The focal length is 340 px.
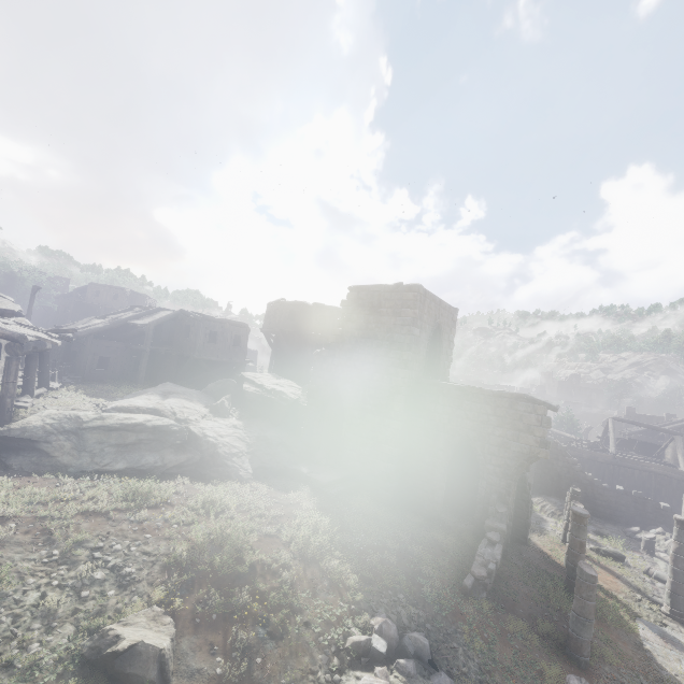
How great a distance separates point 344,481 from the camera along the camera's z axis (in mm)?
16818

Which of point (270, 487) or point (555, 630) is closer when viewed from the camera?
point (555, 630)

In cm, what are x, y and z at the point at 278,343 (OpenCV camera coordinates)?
(-646, 21, 3481)

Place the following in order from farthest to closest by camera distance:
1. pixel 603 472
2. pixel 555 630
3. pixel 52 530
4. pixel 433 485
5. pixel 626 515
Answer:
pixel 603 472, pixel 626 515, pixel 433 485, pixel 555 630, pixel 52 530

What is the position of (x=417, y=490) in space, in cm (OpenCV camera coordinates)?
(364, 717, 1650)

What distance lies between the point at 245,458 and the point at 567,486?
970 inches

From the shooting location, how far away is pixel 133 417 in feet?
46.3

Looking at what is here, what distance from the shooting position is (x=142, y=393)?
1873 cm

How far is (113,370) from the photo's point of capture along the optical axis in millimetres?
24345

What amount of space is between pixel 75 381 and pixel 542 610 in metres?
25.9

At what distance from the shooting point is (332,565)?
976 cm

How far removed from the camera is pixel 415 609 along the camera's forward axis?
31.2ft

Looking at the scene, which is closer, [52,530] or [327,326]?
[52,530]

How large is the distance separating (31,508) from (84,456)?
12.1ft

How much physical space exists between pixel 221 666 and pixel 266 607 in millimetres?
1486

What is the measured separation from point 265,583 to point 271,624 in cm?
101

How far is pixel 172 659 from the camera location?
6531 mm

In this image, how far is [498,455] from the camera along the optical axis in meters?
14.7

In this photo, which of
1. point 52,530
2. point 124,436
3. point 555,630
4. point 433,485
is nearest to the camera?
point 52,530

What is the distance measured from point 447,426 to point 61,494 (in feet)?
47.3

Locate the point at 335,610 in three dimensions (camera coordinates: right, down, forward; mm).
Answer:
(-172, 6701, 8568)

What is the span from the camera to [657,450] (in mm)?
34381

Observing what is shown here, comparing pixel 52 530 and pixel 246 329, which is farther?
pixel 246 329
